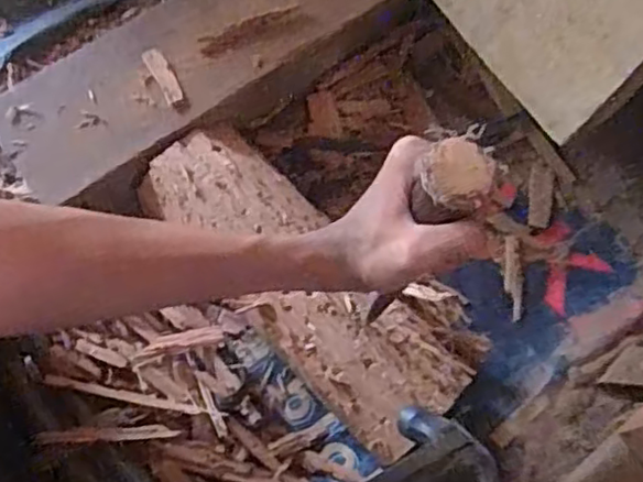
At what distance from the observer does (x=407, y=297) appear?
0.582 m

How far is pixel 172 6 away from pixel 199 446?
384 millimetres

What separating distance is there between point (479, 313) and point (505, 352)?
1.61 inches

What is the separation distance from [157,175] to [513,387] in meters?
0.345

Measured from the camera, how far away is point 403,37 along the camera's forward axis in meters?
0.706

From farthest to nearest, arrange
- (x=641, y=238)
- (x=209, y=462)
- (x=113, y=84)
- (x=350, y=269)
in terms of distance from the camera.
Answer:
(x=641, y=238) → (x=113, y=84) → (x=209, y=462) → (x=350, y=269)

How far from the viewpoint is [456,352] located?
578 mm

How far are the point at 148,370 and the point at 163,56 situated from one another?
268 mm

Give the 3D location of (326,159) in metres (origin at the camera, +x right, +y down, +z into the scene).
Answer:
(0.004, -0.075, 0.653)

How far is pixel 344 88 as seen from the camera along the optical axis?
0.689 metres

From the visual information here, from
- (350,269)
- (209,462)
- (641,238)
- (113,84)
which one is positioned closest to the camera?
(350,269)

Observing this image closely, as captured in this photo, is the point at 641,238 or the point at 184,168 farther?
the point at 641,238

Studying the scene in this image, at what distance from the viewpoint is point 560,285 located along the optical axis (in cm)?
65.2

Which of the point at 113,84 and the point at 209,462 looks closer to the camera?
the point at 209,462

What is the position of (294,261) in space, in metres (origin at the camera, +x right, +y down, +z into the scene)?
(-0.016, 0.012, 0.407)

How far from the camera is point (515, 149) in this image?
69.1 centimetres

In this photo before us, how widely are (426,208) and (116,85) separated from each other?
0.327m

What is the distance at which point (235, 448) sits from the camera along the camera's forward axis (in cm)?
54.7

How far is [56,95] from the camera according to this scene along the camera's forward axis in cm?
58.7

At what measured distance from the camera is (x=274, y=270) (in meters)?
0.408

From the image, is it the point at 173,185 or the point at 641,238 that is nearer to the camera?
the point at 173,185

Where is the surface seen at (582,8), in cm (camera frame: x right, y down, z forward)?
(19.6, -17.5, 54.3)

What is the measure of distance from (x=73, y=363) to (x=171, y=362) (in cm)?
7.5
